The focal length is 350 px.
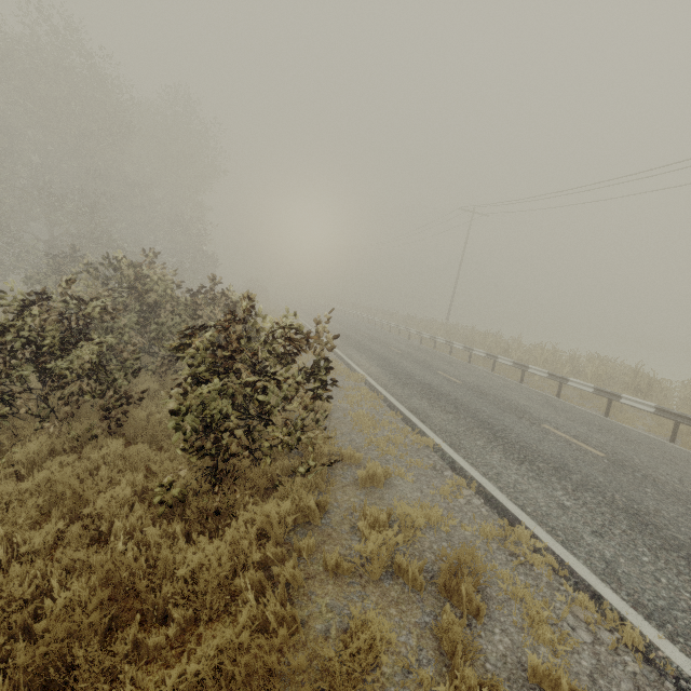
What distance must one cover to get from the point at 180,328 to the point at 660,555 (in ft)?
34.4

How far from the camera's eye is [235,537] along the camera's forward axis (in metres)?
4.05

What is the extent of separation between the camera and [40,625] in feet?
8.57

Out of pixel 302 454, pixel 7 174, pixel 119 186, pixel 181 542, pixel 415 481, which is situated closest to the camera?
pixel 181 542

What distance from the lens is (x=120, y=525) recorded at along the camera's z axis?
423cm

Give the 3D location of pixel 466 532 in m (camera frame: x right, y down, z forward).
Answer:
(1.78, 2.75, 5.07)

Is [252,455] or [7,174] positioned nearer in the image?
[252,455]

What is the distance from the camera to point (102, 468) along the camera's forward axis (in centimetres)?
536

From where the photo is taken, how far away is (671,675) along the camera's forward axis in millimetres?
3260

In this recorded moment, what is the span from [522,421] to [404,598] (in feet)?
23.7

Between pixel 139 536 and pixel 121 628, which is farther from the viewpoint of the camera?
pixel 139 536

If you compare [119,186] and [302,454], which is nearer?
[302,454]

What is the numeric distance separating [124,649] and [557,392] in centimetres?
1518

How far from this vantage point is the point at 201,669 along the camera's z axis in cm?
260

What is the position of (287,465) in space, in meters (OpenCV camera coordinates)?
(-1.02, 2.13, 6.11)

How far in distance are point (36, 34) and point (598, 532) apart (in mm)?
33140

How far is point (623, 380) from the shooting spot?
55.2 feet

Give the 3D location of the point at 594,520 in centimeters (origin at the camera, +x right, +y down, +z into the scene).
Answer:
(387, 273, 538)

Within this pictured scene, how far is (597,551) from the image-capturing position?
15.5ft

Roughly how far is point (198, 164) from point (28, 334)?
107ft

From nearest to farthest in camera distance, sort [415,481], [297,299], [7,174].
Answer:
[415,481] → [7,174] → [297,299]

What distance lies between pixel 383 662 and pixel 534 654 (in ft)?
4.84
